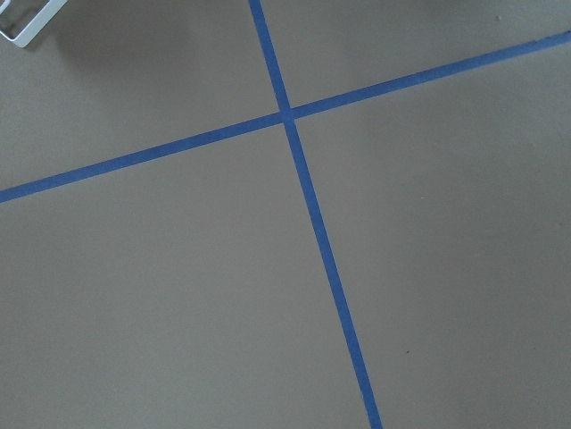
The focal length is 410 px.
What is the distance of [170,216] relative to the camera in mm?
377

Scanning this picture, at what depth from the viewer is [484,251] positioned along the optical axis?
0.381 metres

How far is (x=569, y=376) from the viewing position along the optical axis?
1.258ft

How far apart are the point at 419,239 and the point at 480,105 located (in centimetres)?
13.5

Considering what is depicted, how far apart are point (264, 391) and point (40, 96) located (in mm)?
336

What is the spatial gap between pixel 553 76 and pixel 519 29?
54 millimetres

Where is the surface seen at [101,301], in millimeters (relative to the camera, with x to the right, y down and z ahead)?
(-167, 78, 376)

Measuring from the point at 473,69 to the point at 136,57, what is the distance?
1.011 feet

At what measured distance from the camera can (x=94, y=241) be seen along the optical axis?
1.233 ft

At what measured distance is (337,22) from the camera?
1.239 feet

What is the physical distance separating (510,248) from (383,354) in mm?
153

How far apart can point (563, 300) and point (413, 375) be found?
0.156 metres

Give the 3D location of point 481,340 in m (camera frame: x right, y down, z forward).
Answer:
(0.181, 0.114, 0.382)

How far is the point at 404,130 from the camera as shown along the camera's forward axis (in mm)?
379

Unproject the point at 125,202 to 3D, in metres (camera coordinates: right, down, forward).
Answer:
(-0.145, -0.013, 0.376)

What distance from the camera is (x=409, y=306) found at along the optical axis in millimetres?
380

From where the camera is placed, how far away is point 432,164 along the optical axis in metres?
0.380

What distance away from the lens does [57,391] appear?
0.376 metres
